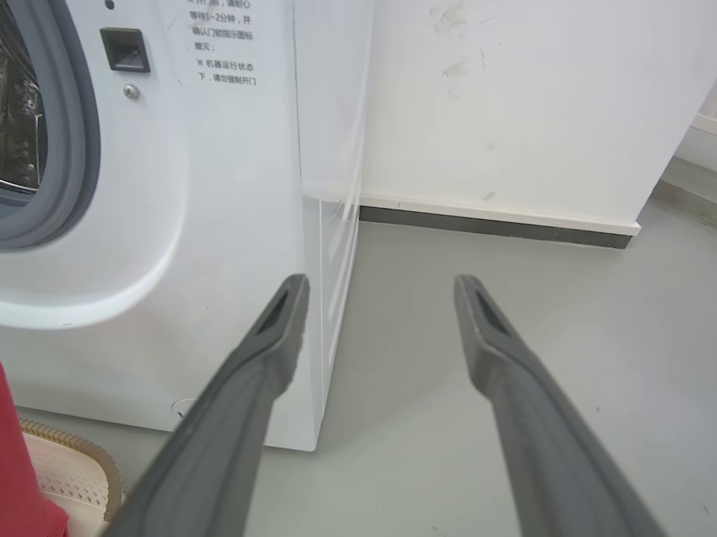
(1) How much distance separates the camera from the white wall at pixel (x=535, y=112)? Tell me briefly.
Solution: Around 733 millimeters.
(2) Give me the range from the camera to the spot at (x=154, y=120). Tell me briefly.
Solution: Close to 232 millimeters.
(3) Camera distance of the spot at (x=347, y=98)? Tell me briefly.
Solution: Estimated at 404 millimeters.
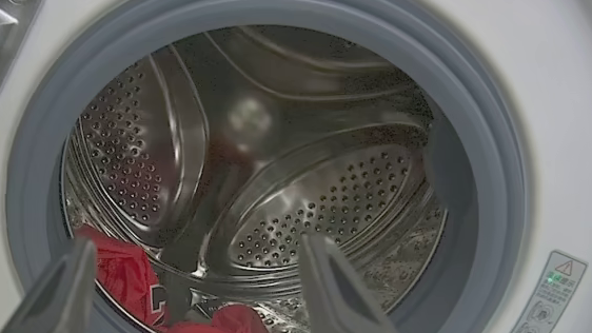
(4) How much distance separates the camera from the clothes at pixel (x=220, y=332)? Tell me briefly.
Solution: Around 523 millimeters.
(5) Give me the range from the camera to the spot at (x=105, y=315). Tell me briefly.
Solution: Close to 410 millimeters.
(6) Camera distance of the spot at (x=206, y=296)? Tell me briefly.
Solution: Estimated at 746 millimeters.
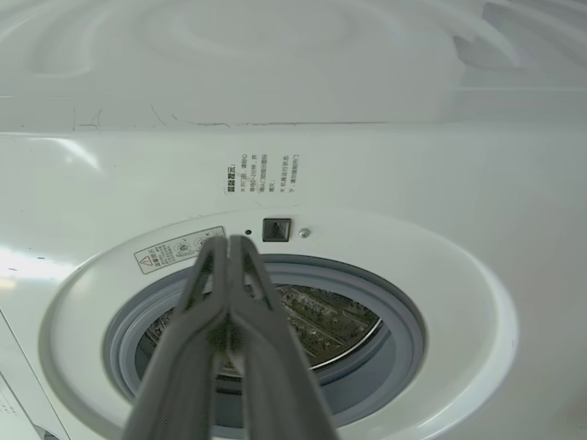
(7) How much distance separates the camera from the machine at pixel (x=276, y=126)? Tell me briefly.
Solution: Around 267 millimeters.
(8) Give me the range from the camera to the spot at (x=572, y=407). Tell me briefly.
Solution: Close to 550 millimeters.
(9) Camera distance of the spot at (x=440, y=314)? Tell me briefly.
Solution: Estimated at 439 millimeters.
